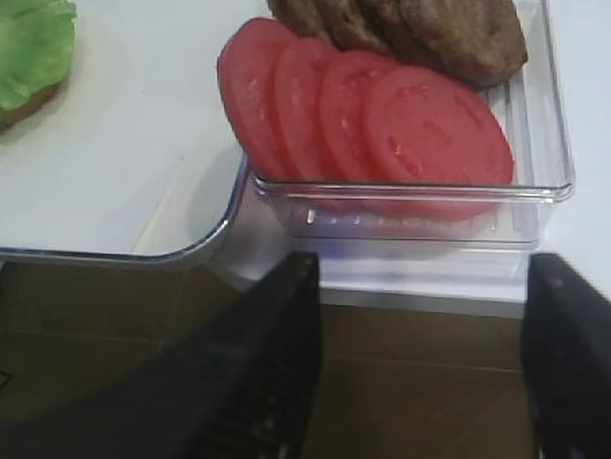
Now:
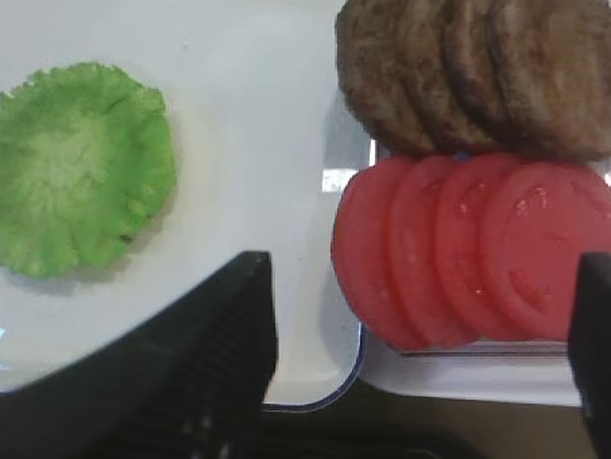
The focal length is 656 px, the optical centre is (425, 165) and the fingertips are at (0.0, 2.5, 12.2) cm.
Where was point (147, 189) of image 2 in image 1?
[37, 74]
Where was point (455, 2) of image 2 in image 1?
out of view
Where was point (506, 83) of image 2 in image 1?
out of view
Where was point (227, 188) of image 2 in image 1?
[118, 99]
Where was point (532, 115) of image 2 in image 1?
[422, 12]
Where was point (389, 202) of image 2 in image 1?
[280, 50]
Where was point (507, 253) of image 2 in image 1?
[389, 121]
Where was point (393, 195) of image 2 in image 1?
[285, 46]
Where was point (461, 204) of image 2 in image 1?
[350, 80]
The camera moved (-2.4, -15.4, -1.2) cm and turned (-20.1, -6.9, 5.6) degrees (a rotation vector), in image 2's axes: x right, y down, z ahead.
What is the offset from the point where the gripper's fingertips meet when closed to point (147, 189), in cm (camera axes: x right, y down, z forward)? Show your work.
In image 1: (37, 74)
Lens distortion: small
With the camera's turn undone = (37, 74) rotated by (20.1, 6.9, -5.6) degrees = (85, -130)
Parallax in y = -130 - 189 = -319 px
Pixels from centre = -130 - 165 = -295 px
Depth = (focal length × move down - pixels from centre × move ahead) / parallax = (656 × (-15.4) - (-295) × (-1.2)) / (-319) = (-10102.4 - 354) / (-319) = -10456.4 / (-319) = 32.8 cm
Right of the camera = (x - centre x) × depth / focal length = (147 - 425) × 32.8 / 656 = -13.9 cm
Down from the camera = (y - centre y) × depth / focal length = (189 - 165) × 32.8 / 656 = 1.2 cm
From the fingertips = (right, down, depth) - fingertips = (-13.9, 1.2, 32.8) - (0.0, 2.5, 12.2) = (-13.9, -1.3, 20.6) cm
If I closed now, would that point be between the fingertips? no
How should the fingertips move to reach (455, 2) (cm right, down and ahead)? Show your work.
In image 1: out of view, so can't triangulate
Estimated depth ≈ 29.5 cm
Right of the camera = (x - centre x) × depth / focal length = (455 - 425) × 29.5 / 656 = 1.3 cm
Down from the camera = (y - centre y) × depth / focal length = (2 - 165) × 29.5 / 656 = -7.3 cm
From the fingertips = (right, down, depth) - fingertips = (1.3, -7.3, 29.5) - (0.0, 2.5, 12.2) = (1.3, -9.8, 17.3) cm
If I closed now, would that point be between the fingertips? no
